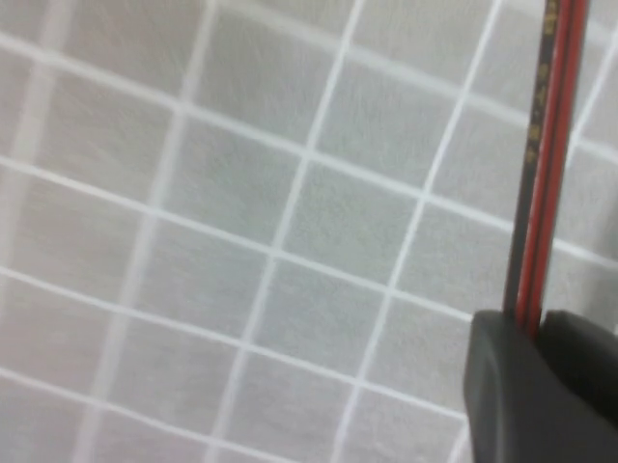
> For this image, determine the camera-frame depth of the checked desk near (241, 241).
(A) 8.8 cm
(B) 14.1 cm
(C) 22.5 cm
C
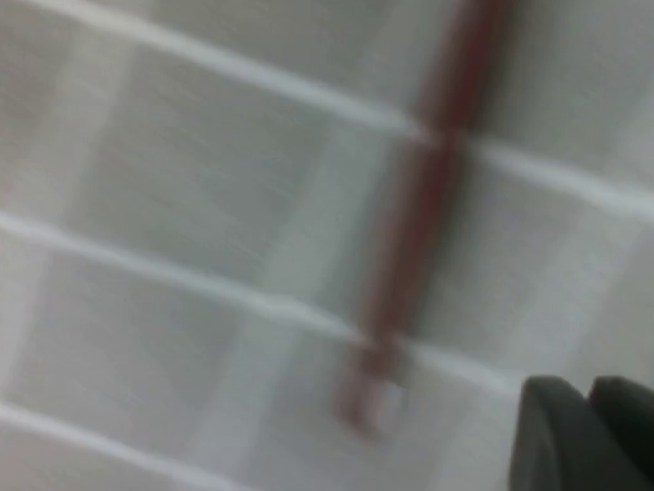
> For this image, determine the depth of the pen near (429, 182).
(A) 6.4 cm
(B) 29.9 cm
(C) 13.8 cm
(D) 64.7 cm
C
